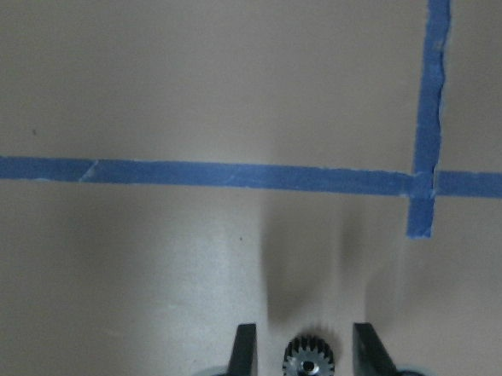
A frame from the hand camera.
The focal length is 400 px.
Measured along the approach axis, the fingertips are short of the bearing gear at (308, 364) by 0.7 centimeters.
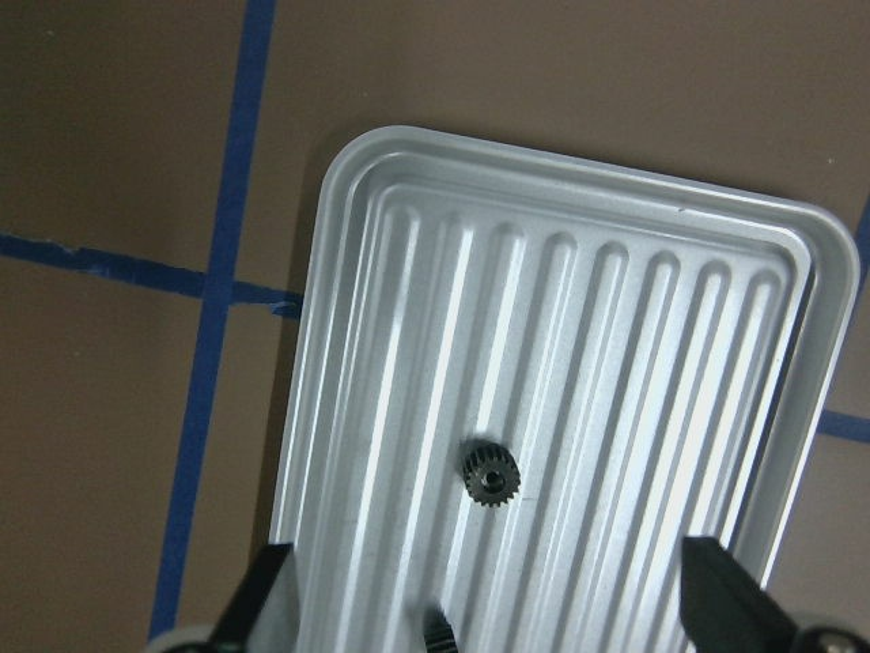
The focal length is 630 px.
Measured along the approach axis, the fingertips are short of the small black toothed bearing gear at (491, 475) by 8.6 centimeters.
